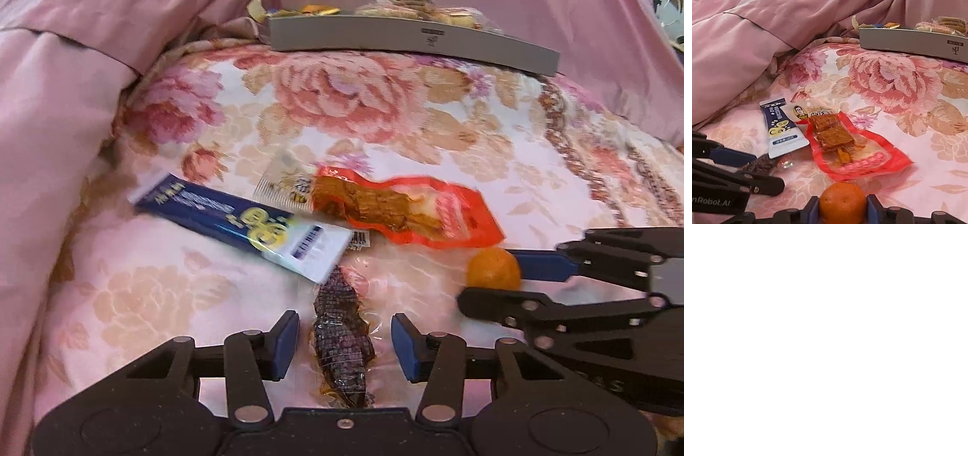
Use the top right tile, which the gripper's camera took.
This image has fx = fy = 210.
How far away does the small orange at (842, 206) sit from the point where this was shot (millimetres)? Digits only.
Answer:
112
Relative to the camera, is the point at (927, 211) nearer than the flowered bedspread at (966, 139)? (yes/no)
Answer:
Yes.
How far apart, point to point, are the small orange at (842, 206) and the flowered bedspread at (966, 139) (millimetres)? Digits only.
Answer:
169
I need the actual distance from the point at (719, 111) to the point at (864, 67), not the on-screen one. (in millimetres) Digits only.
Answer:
251
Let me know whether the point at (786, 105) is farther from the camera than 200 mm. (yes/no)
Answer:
Yes.
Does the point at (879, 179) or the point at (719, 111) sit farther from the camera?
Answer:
point at (719, 111)
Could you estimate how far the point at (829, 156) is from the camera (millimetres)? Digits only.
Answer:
195
